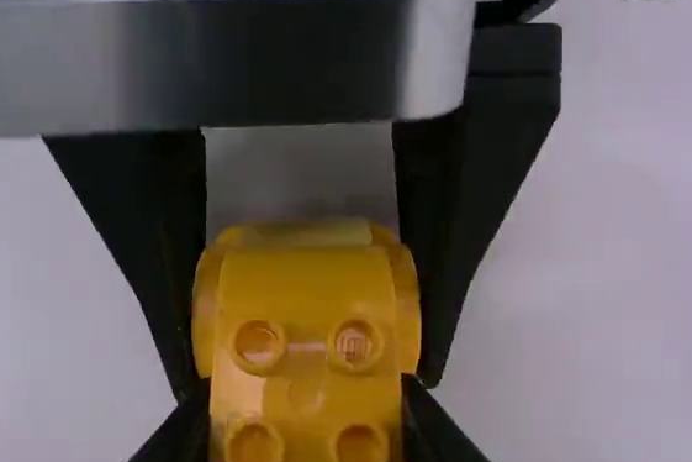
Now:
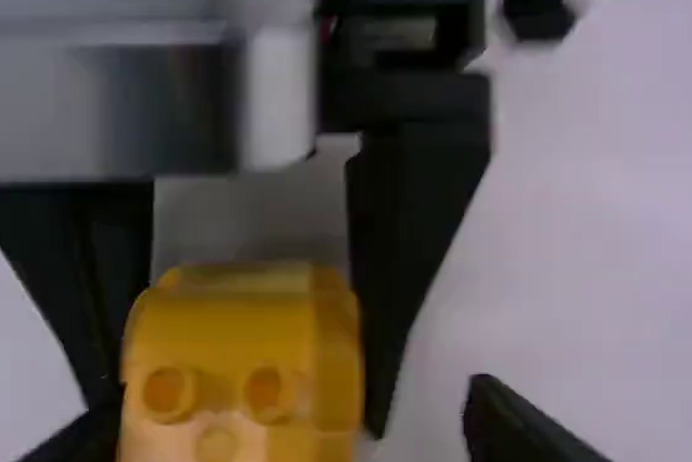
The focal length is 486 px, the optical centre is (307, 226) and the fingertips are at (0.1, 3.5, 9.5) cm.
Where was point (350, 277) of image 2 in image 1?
[399, 234]
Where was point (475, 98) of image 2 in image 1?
[548, 51]
